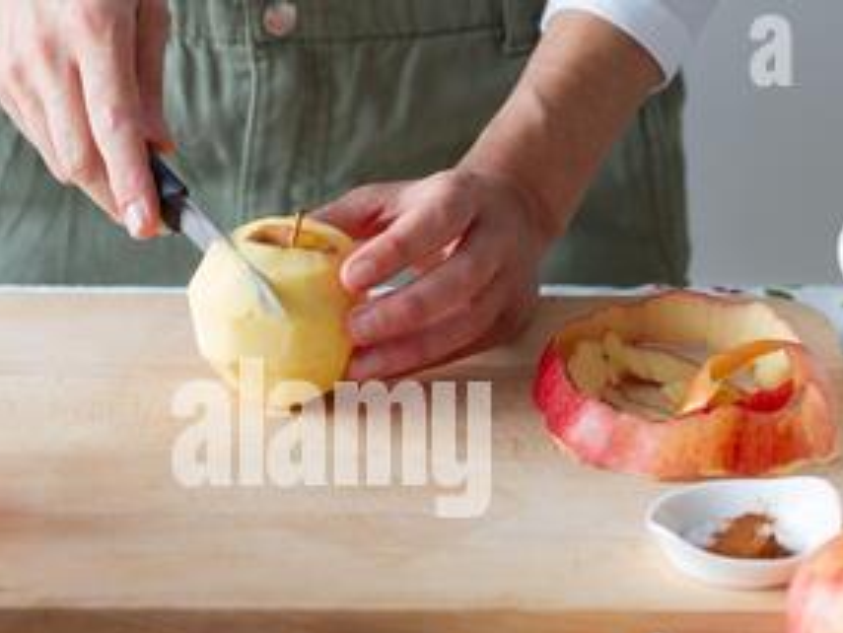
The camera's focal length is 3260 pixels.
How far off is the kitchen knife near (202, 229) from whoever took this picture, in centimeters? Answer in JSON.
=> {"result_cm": 149.0}
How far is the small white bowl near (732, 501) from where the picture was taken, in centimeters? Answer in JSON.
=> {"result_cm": 139.7}
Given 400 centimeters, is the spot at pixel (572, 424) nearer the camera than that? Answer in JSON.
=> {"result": true}
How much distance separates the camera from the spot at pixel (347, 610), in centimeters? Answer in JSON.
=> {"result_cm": 134.0}
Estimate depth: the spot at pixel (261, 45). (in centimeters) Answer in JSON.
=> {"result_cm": 166.8}
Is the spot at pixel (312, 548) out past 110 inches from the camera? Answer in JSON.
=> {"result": false}
